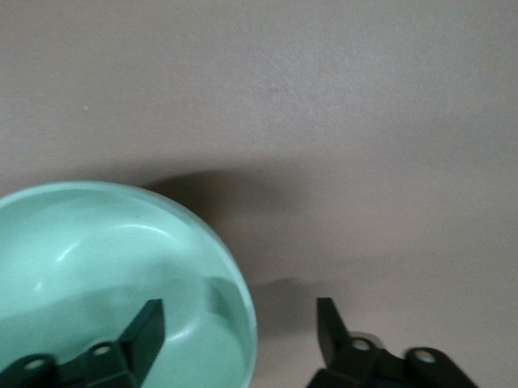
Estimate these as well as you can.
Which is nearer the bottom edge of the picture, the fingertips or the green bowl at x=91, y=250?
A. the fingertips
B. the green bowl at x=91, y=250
A. the fingertips
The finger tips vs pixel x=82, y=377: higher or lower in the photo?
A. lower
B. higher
B. higher
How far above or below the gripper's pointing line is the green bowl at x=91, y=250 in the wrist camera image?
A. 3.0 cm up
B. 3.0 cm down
A. 3.0 cm up
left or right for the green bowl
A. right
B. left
B. left
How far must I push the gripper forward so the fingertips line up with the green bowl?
0.7 cm
